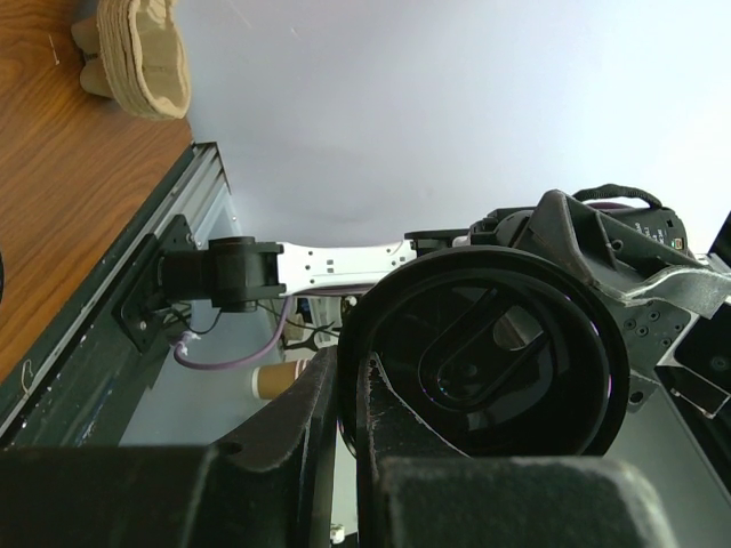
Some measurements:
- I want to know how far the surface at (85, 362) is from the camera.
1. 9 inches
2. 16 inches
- 2
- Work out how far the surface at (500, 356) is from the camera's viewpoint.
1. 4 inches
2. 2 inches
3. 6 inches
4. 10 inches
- 3
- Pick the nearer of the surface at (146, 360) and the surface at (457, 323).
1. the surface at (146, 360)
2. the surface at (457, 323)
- 2
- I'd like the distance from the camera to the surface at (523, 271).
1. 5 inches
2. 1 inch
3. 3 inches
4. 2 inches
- 1
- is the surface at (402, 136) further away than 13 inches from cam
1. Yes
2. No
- 1
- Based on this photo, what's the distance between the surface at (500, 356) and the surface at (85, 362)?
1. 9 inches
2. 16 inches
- 2
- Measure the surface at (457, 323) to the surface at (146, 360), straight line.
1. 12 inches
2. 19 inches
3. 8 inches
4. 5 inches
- 2
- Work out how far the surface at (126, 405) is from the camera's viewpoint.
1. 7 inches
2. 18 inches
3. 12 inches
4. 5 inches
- 2
